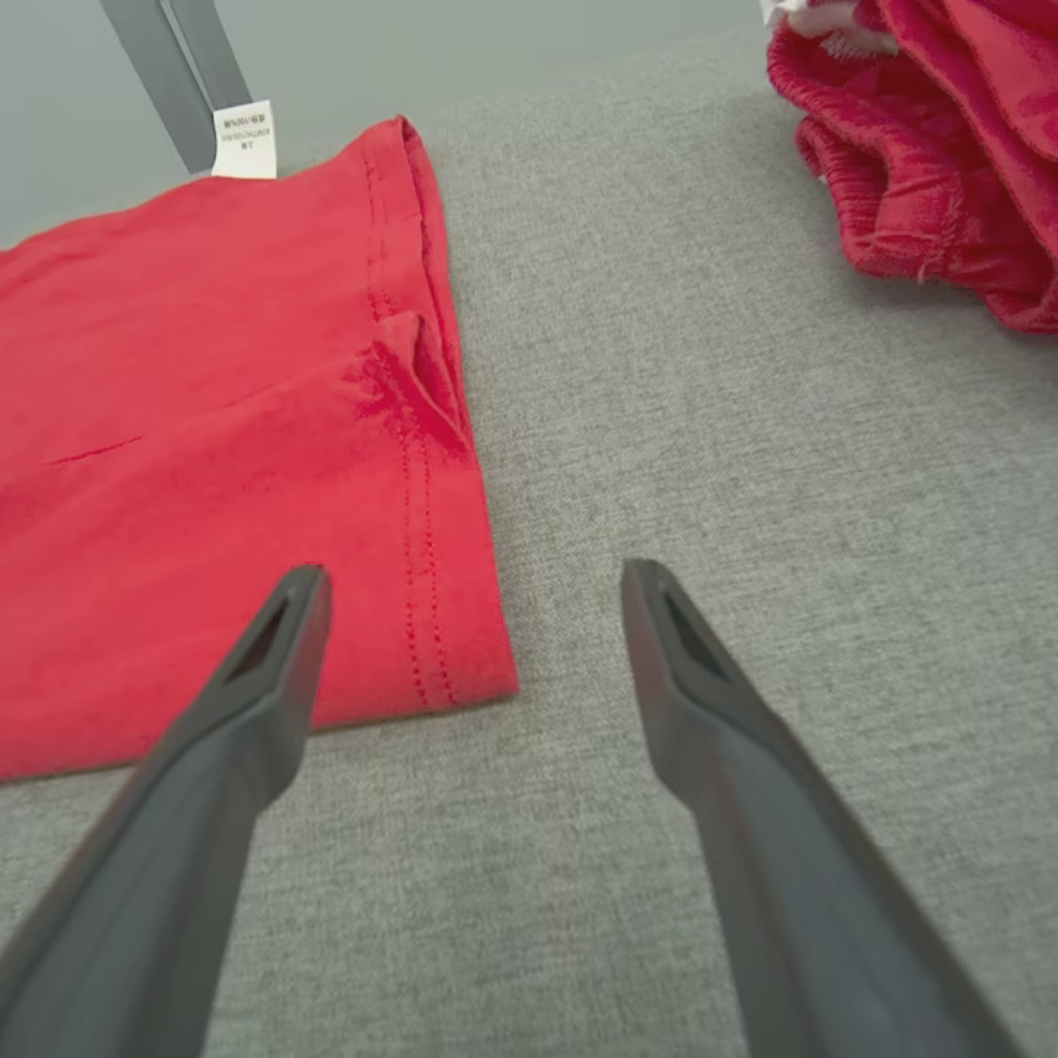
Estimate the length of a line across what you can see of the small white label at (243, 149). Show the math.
Real size: about 2.9 cm
Opposite edges: (243, 105), (243, 177)
Size in pixels = 177 - 105 = 72 px
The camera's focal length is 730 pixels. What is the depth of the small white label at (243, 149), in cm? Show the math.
Distance = focal length * real size / size in pixels = 730 * 2.9 / 72 = 29.4 cm
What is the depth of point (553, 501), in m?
0.164
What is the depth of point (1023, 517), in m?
0.141
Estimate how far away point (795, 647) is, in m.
0.136
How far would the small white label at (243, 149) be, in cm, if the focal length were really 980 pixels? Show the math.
Distance = focal length * real size / size in pixels = 980 * 2.9 / 72 = 39.5 cm
